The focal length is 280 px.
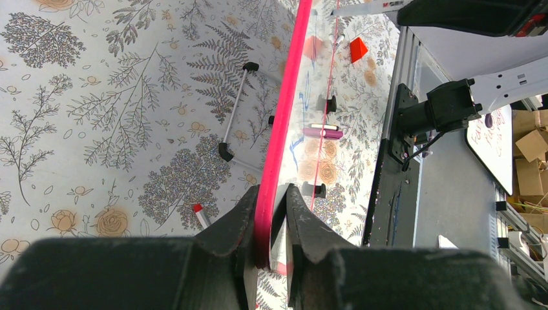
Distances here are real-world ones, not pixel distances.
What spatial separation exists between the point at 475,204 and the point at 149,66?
0.84 m

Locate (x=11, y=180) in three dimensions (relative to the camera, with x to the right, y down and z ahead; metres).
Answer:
(-0.229, 0.020, 0.239)

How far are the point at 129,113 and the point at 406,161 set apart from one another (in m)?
0.51

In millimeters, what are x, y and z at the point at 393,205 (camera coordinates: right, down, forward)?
(227, 92, 532)

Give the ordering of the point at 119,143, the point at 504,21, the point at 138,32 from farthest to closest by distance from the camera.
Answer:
the point at 138,32
the point at 119,143
the point at 504,21

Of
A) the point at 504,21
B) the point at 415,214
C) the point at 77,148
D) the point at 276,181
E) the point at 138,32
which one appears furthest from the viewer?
the point at 415,214

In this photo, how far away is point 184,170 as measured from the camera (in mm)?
325

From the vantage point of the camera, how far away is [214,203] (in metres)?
0.34

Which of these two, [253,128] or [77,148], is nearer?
[77,148]

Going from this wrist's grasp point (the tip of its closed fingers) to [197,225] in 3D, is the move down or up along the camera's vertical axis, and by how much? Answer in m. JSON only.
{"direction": "down", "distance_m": 0.059}

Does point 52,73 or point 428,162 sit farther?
point 428,162

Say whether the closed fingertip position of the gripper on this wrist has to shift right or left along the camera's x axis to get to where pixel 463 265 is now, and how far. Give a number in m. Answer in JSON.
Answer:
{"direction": "right", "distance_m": 0.024}

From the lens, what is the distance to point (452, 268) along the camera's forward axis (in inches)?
1.25

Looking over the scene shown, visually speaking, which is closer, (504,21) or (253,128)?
(504,21)

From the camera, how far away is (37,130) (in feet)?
0.84

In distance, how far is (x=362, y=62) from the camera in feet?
1.92

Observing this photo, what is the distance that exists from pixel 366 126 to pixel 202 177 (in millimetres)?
349

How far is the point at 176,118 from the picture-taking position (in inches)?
13.11

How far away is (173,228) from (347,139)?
0.33 meters

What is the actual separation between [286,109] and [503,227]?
1.00 m

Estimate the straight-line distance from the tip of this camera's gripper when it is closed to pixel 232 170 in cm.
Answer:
21.7

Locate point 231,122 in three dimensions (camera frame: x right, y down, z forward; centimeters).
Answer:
(-5.9, -4.8, 37.5)

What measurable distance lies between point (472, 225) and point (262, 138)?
643mm

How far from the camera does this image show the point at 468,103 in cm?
47.8

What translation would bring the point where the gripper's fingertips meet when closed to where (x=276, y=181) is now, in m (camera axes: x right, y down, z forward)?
(0.003, -0.010, -0.047)

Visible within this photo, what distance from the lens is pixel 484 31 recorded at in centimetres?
21.0

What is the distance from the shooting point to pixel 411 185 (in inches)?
22.87
